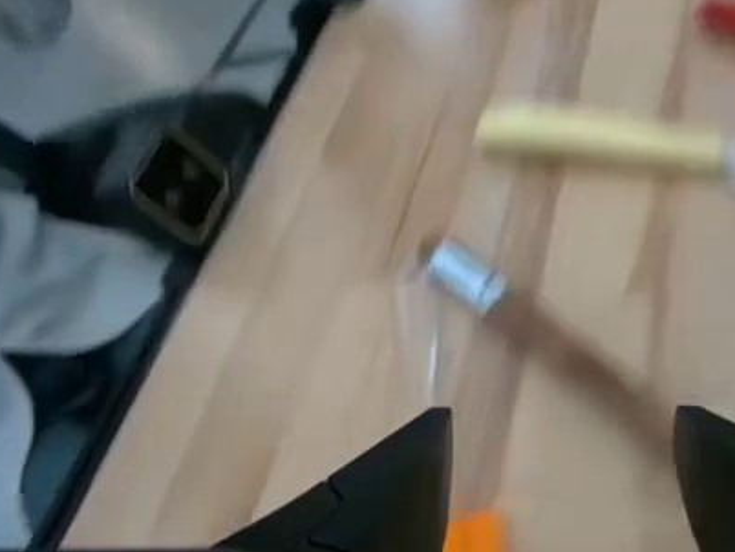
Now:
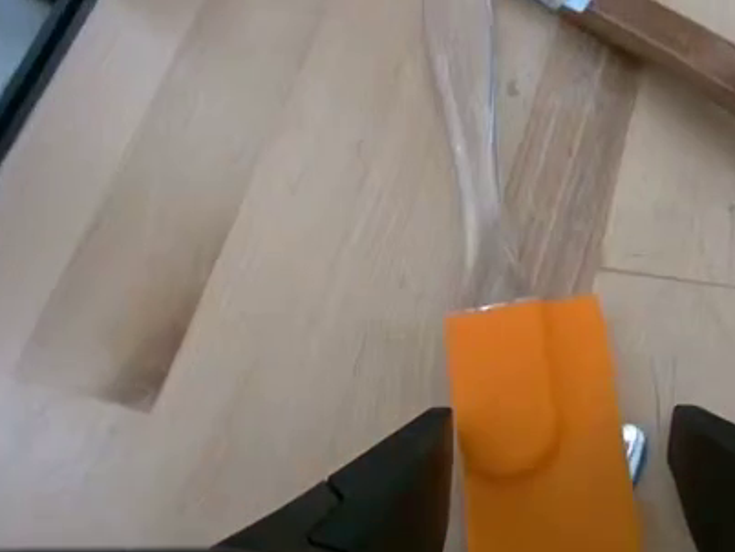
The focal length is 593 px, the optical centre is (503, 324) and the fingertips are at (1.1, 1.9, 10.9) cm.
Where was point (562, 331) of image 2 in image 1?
[472, 537]
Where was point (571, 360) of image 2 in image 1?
out of view
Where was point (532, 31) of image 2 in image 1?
[462, 319]
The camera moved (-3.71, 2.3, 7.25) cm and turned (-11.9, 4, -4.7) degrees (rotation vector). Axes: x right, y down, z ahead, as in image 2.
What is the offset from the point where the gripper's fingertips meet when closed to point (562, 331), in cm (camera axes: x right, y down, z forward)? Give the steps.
Match in image 1: (472, 537)
Lens distortion: small
With the camera's turn undone = (472, 537) rotated by (11.9, -4, 4.7) degrees = (421, 402)
Disparity in x = 421 − 562 = -141 px
Pixels from centre = 421 − 503 = -82 px
Depth = (focal length × move right − pixels from centre × move ahead) / disparity = (593 × (-3.71) − (-82) × 7.25) / (-141) = (-2200.03 − (-594.5)) / (-141) = -1605.53 / (-141) = 11.4 cm
Right of the camera = (x − centre x) × depth / focal length = (562 − 503) × 11.4 / 593 = 1.1 cm
Down from the camera = (y − centre y) × depth / focal length = (331 − 324) × 11.4 / 593 = 0.1 cm
Offset = (right, down, depth) − fingertips = (1.1, 0.1, 11.4) − (1.1, 1.9, 10.9) = (0.0, -1.8, 0.5) cm
Would the fingertips close on that exact spot? maybe
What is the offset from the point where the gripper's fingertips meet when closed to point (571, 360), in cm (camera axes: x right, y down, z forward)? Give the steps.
Match in image 1: out of view, so can't triangulate
Depth ≈ 11.1 cm
Right of the camera = (x − centre x) × depth / focal length = (571 − 503) × 11.1 / 593 = 1.3 cm
Down from the camera = (y − centre y) × depth / focal length = (360 − 324) × 11.1 / 593 = 0.7 cm
Offset = (right, down, depth) − fingertips = (1.3, 0.7, 11.1) − (1.1, 1.9, 10.9) = (0.2, -1.2, 0.2) cm
Would the fingertips close on that exact spot? maybe
